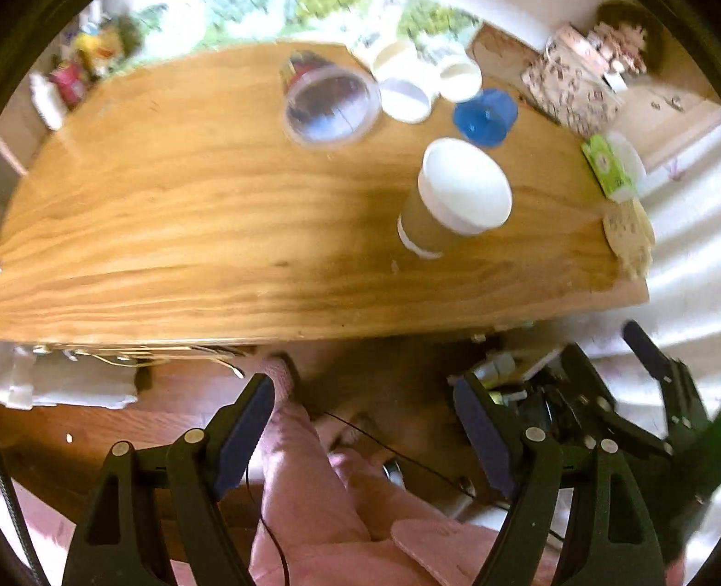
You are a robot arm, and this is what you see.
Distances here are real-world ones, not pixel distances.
how far is it the point at <376, 136> to the point at <383, 155>
Round it. Reply in plain English.
As the crow flies, the point at <376, 136> to the point at <383, 155> is 0.03 meters.
If you measured straight from the point at <161, 390> to the point at <448, 354> with a ruler, what would you get? Round it. Reply in plain English.
A straight line from the point at <161, 390> to the point at <448, 354> would be 1.03 meters long.
Tell me the depth offset from the point at <383, 155> to the point at <448, 354>. Round it. Reply in plain English.
From the viewpoint, the point at <448, 354> is farther than the point at <383, 155> by approximately 0.72 meters.
By what amount is the point at <460, 94> deeper than the point at <345, 102>? Round it. Reply in plain English.
Subtracting the depth of the point at <345, 102> from that of the point at <460, 94> gives 0.09 meters.
I want to know how far the point at <376, 136> is from the camera. Round it. Reply in plain English.
From where the picture was taken, the point at <376, 136> is about 0.27 meters away.
Compared with the point at <161, 390>, is the point at <419, 269> closer to the camera? Reply YES or NO.
YES
Give me the direct distance from the point at <419, 269> to the point at <345, 102>. Round it. Reply in plain English.
The point at <419, 269> and the point at <345, 102> sit about 0.18 meters from each other.
